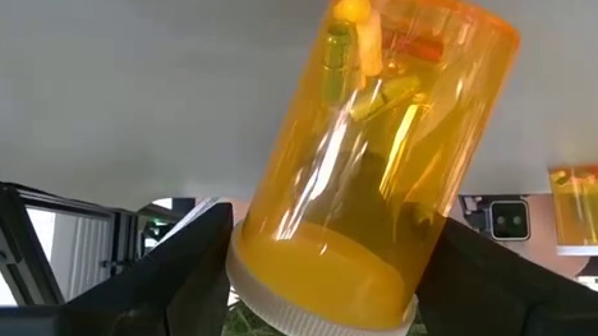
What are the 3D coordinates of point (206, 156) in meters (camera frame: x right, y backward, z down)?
(-0.055, -0.243, -0.007)

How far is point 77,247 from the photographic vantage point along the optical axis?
0.490 meters

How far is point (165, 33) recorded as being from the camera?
4.20 inches

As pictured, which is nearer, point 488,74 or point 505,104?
point 488,74

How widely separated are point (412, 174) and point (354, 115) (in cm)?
1.5

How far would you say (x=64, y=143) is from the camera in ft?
0.661

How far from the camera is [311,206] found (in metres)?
0.078

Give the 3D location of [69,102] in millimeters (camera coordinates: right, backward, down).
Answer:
(-86, -149, -24)

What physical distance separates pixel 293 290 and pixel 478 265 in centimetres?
3.3

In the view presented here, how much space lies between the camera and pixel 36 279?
286 mm

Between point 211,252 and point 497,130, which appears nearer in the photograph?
point 211,252

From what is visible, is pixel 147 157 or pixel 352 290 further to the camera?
pixel 147 157

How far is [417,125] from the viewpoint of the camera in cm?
7.6

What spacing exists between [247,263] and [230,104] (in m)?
0.091

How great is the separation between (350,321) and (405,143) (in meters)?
0.034

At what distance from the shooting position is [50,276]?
30.2 centimetres

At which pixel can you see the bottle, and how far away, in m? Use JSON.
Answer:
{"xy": [372, 152], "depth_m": 0.077}

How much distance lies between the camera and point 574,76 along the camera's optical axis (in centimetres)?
14.8
